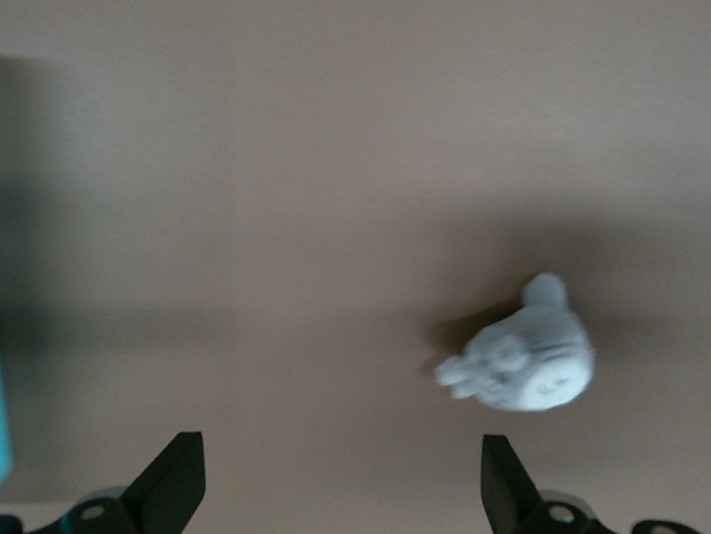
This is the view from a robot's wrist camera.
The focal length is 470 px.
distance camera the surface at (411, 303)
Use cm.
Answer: The distance between the lens and the surface at (411, 303) is 37.5 centimetres.
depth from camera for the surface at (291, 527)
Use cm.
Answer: Looking through the camera, the surface at (291, 527) is about 40.6 centimetres away.
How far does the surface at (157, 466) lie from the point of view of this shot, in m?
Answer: Measured from the camera, the surface at (157, 466) is 0.129 metres away.
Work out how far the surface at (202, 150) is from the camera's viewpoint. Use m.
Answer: The distance from the camera to the surface at (202, 150) is 0.336 metres.
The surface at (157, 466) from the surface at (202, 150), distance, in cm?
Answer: The distance of the surface at (157, 466) from the surface at (202, 150) is about 25.4 centimetres.
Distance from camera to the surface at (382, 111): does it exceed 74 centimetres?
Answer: no
